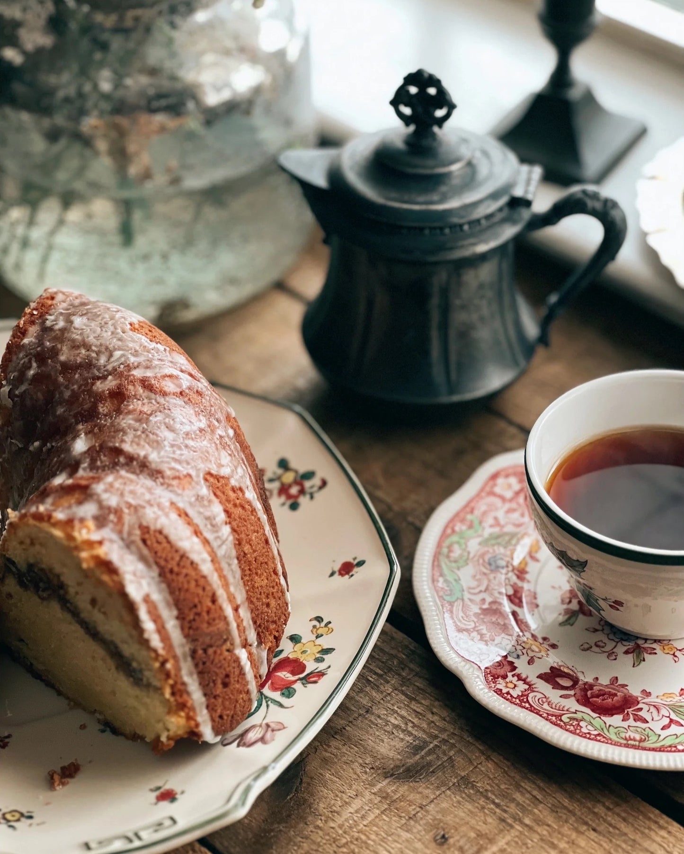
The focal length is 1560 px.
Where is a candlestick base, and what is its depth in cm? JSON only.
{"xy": [569, 134], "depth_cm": 82.9}
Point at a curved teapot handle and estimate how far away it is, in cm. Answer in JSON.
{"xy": [597, 259], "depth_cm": 70.6}
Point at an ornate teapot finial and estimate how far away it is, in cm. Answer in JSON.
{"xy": [422, 104], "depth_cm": 66.9}
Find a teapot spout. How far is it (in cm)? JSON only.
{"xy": [313, 178], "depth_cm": 68.5}
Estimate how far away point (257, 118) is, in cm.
76.9
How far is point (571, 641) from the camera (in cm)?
62.2
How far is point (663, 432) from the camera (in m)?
0.640
